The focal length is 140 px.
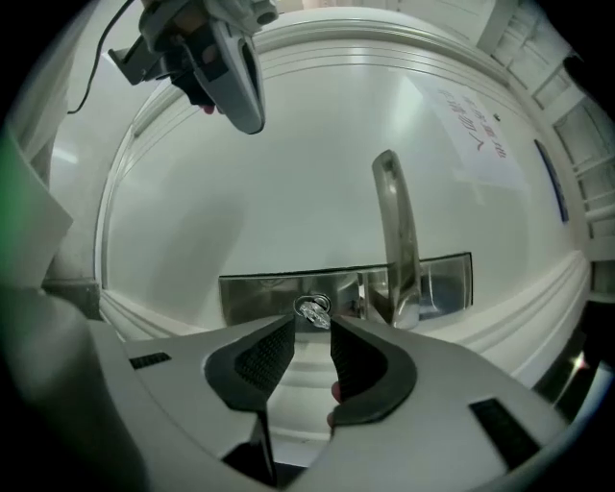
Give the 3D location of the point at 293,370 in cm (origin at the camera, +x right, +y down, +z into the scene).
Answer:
(-1.6, 13.1, 12.2)

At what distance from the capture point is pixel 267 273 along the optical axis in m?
0.169

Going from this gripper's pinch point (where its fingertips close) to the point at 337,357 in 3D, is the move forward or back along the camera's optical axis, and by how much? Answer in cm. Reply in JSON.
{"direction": "back", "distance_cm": 2.4}

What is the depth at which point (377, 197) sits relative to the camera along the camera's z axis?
0.157 meters

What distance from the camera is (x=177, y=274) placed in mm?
190

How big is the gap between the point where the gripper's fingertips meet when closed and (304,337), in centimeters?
6.6

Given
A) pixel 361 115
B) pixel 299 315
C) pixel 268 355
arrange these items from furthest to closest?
pixel 361 115 → pixel 299 315 → pixel 268 355

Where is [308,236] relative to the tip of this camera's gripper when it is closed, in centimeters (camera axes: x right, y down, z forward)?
(0.7, -6.2, 5.9)

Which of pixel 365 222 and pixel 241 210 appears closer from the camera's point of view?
pixel 365 222

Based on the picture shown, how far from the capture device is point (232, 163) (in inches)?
7.62

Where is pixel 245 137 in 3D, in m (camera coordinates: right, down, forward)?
(-0.105, -0.176, 0.196)

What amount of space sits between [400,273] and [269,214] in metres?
0.153

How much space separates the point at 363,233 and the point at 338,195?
5.4 centimetres

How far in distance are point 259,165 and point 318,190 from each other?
9.6 cm

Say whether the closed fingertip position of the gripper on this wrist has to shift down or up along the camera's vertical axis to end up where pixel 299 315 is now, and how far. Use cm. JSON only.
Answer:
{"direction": "down", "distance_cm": 2.4}

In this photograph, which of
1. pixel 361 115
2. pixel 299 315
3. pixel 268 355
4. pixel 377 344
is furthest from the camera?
pixel 361 115

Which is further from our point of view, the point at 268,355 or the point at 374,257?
the point at 374,257

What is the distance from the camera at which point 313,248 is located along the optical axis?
16.3 cm

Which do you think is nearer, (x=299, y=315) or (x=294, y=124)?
(x=299, y=315)

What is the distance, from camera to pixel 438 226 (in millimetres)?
141

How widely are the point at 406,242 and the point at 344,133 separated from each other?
7.06 inches

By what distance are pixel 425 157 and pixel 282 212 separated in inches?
8.33

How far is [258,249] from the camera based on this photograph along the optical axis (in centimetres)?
17.4

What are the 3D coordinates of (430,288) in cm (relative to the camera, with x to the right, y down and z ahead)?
(13.6, 5.0, 13.0)

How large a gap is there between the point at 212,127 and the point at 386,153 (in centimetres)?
32.9

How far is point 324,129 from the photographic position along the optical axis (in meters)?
0.177

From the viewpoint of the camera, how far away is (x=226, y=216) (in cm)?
18.5
